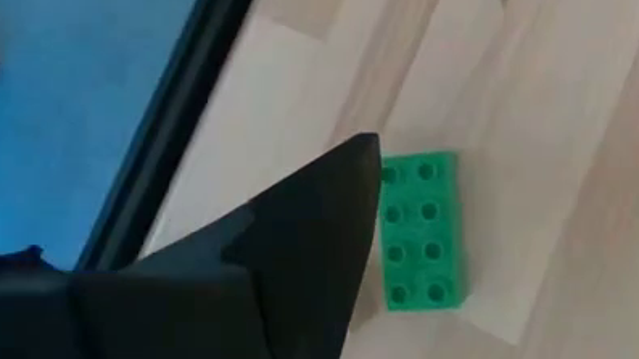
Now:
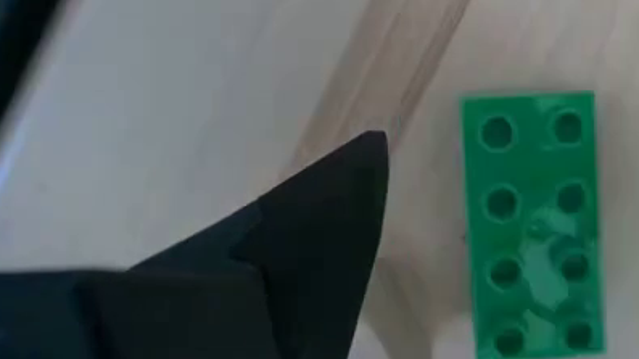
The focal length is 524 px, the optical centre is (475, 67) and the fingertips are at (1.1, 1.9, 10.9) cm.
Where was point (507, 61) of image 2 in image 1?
[414, 135]
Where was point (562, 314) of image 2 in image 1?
[426, 279]
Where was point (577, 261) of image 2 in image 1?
[433, 247]
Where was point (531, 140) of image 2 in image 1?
[406, 179]
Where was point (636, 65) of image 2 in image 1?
[490, 134]
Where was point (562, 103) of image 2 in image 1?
[425, 158]
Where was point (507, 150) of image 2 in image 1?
[393, 184]
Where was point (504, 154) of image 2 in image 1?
[392, 186]
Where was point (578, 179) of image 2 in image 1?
[433, 201]
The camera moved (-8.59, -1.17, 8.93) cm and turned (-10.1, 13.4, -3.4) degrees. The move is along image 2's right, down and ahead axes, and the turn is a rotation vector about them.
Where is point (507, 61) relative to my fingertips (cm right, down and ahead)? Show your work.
Same point in image 1: (414, 135)
Lens distortion: small
With the camera's turn undone = (414, 135) rotated by (10.1, -13.4, 3.4) degrees = (283, 35)
Parallax in x = 283 − 507 = -224 px
Pixels from centre = 283 − 475 = -192 px
Depth = (focal length × move right − pixels from centre × move ahead) ÷ parallax = (524 × (-8.59) − (-192) × 8.93) ÷ (-224) = (-4501.16 − (-1714.56)) ÷ (-224) = -2786.6 ÷ (-224) = 12.4 cm
Right of the camera = (x − centre x) × depth ÷ focal length = (507 − 475) × 12.4 ÷ 524 = 0.8 cm
Down from the camera = (y − centre y) × depth ÷ focal length = (61 − 67) × 12.4 ÷ 524 = -0.1 cm
From the fingertips = (right, down, depth) − fingertips = (0.8, -0.1, 12.4) − (1.1, 1.9, 10.9) = (-0.3, -2.0, 1.5) cm
If I closed now, would that point be between the fingertips? no
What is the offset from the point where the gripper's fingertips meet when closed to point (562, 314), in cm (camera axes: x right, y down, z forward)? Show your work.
Same point in image 1: (426, 279)
Lens distortion: small
With the camera's turn undone = (426, 279) rotated by (10.1, -13.4, 3.4) degrees = (293, 179)
Parallax in x = 293 − 562 = -269 px
Pixels from centre = 293 − 475 = -182 px
Depth = (focal length × move right − pixels from centre × move ahead) ÷ parallax = (524 × (-8.59) − (-182) × 8.93) ÷ (-269) = (-4501.16 − (-1625.26)) ÷ (-269) = -2875.9 ÷ (-269) = 10.7 cm
Right of the camera = (x − centre x) × depth ÷ focal length = (562 − 475) × 10.7 ÷ 524 = 1.8 cm
Down from the camera = (y − centre y) × depth ÷ focal length = (314 − 67) × 10.7 ÷ 524 = 5.0 cm
From the fingertips = (right, down, depth) − fingertips = (1.8, 5.0, 10.7) − (1.1, 1.9, 10.9) = (0.7, 3.1, -0.2) cm
If I closed now, would that point be between the fingertips? no
